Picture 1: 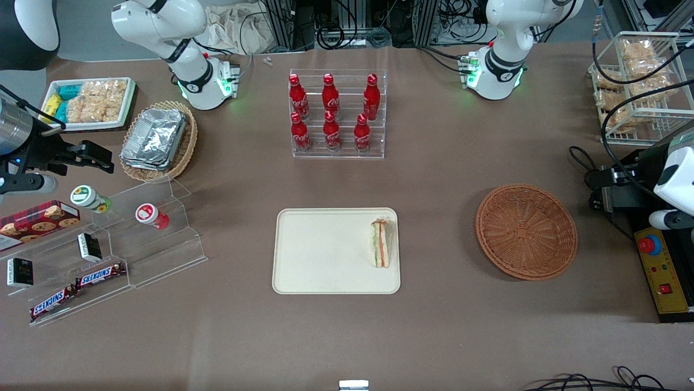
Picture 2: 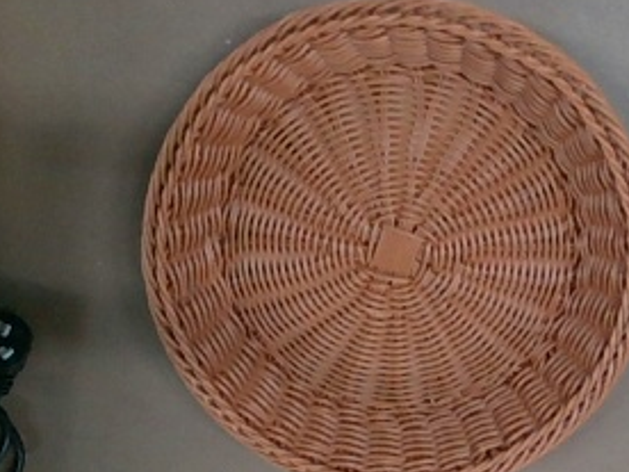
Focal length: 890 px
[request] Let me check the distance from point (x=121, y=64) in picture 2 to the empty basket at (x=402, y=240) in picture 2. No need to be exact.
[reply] approximately 0.20 m
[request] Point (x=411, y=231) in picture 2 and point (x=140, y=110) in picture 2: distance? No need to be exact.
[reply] approximately 0.18 m
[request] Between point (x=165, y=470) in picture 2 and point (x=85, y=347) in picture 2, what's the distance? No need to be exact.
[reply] approximately 0.10 m
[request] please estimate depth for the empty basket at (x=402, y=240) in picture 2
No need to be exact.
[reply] approximately 0.54 m
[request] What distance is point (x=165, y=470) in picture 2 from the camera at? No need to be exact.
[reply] approximately 0.61 m
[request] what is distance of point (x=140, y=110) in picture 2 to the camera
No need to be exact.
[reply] approximately 0.56 m
